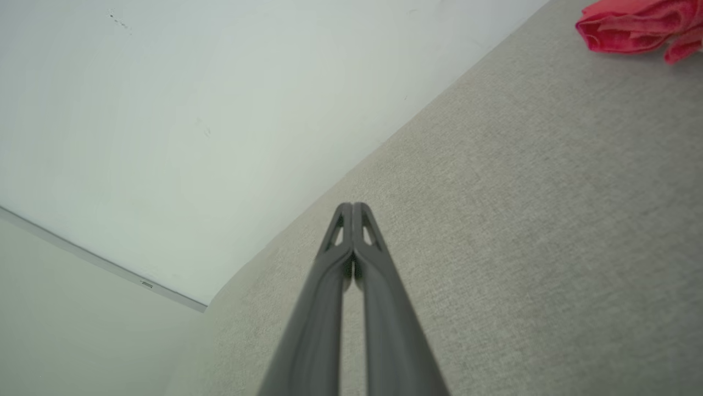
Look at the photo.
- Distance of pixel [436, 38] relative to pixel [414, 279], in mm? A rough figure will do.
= 478
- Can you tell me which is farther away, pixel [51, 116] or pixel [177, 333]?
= pixel [177, 333]
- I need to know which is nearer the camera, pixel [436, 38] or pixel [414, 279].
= pixel [414, 279]
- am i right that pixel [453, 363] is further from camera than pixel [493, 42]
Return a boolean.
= false
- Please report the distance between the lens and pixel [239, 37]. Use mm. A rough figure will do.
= 523
